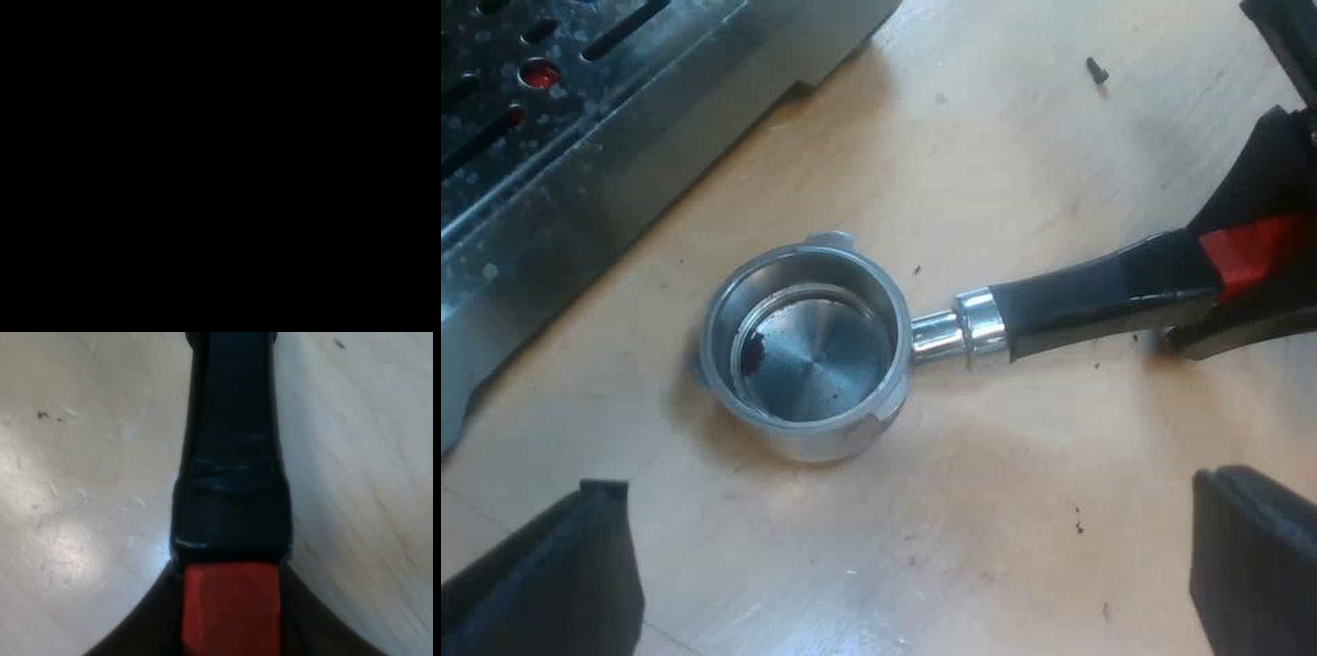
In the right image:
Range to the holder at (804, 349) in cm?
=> about 25.6 centimetres
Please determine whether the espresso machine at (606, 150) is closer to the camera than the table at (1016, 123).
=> yep
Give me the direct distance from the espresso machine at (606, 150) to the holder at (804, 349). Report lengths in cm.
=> about 8.0 centimetres
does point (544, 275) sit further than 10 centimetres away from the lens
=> yep
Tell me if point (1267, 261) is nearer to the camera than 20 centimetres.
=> nope
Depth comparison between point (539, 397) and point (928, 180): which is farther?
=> point (928, 180)
